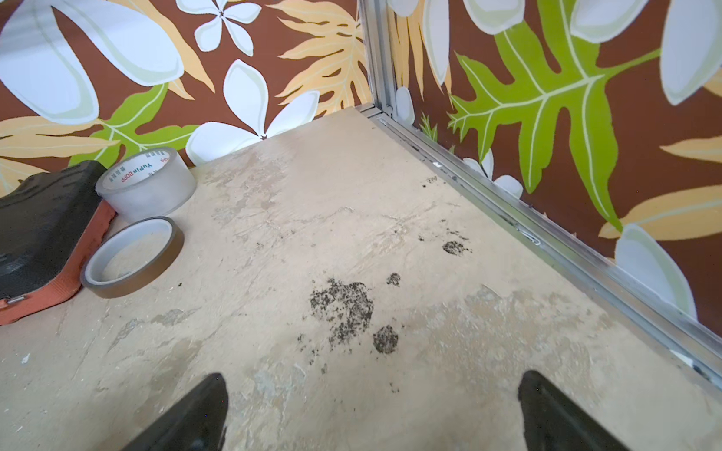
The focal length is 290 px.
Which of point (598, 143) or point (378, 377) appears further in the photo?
point (598, 143)

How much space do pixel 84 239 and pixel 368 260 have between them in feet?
1.009

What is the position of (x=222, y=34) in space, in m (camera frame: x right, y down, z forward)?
(-0.190, -0.246, 0.408)

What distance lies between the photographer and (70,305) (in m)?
0.294

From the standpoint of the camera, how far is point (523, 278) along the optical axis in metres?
0.220

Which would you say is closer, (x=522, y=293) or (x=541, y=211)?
(x=522, y=293)

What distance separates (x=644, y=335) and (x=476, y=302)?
0.100 m

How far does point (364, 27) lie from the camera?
1.538ft

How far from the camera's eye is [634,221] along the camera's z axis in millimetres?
230

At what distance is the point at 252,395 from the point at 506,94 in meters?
0.338

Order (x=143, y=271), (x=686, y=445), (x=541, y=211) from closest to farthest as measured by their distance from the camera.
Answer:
(x=686, y=445), (x=143, y=271), (x=541, y=211)

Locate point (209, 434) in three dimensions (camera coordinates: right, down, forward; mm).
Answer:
(-44, 58, 88)

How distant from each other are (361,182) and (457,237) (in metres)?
0.133

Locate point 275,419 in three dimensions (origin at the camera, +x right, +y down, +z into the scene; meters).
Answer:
(-0.053, 0.115, 0.189)

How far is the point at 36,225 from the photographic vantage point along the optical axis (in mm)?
294

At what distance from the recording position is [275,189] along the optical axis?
0.367 m

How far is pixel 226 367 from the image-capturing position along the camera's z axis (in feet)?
0.716

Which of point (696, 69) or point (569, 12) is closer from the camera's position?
point (696, 69)

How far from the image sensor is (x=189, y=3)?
1.238 ft

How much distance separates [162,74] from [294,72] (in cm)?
18.0

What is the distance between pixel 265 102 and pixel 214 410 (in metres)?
0.467

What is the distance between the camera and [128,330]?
0.852ft

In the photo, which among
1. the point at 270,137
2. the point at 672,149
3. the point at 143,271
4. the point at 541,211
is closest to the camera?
the point at 672,149
